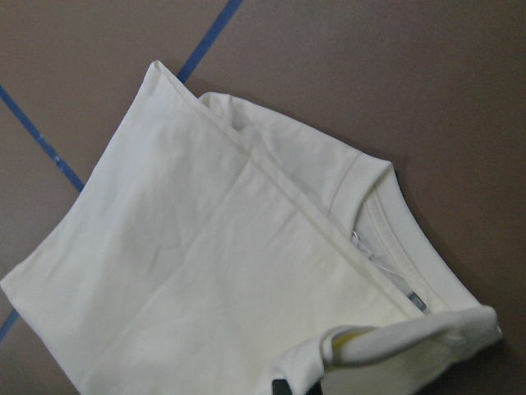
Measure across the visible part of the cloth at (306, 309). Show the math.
Physical size ≈ 34.2 cm
Edge pixels: (73, 204), (441, 370)
Size in the image = √((441 - 73)² + (370 - 204)²) = 404 px
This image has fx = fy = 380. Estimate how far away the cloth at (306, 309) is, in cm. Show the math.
Distance = focal length × physical size / size in the image = 380 × 34.2 / 404 = 32.2 cm
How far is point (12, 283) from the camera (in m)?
0.41
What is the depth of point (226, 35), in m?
0.30
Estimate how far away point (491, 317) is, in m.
0.22
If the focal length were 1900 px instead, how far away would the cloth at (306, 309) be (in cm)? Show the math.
Distance = focal length × physical size / size in the image = 1900 × 34.2 / 404 = 160.8 cm
